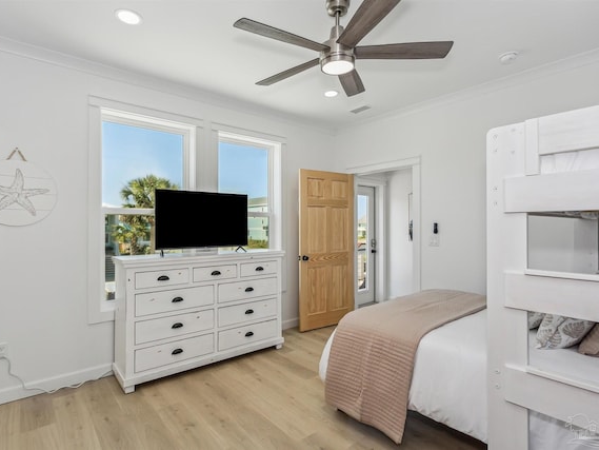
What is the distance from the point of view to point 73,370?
2.65 metres

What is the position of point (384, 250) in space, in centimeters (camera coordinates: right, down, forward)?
(144, 43, 551)

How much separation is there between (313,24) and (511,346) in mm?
2241

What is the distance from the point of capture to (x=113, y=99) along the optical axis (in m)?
2.87

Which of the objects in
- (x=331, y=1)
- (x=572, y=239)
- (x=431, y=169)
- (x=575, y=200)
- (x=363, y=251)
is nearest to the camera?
(x=575, y=200)

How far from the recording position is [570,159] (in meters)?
1.32

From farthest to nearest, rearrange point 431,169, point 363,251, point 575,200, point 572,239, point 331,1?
1. point 363,251
2. point 431,169
3. point 572,239
4. point 331,1
5. point 575,200

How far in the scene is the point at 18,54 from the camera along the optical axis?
2422mm

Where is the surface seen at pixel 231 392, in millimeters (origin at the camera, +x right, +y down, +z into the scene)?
(-552, 1342, 2557)

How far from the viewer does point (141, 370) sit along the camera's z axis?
2590 mm

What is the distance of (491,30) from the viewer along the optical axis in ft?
7.72

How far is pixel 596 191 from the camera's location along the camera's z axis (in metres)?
1.23

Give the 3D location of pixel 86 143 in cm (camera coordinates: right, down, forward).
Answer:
(-187, -71, 274)

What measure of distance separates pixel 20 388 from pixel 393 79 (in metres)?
4.13

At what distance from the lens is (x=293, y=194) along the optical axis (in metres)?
4.25

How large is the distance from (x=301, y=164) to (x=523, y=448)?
3567 mm

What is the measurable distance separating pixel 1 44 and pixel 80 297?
206 centimetres

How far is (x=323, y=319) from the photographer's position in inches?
165

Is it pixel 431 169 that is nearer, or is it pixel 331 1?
pixel 331 1

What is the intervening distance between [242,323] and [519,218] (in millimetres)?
2562

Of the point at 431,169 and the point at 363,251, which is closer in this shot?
the point at 431,169

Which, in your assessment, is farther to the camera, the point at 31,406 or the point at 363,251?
the point at 363,251

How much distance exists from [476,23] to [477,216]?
180 cm
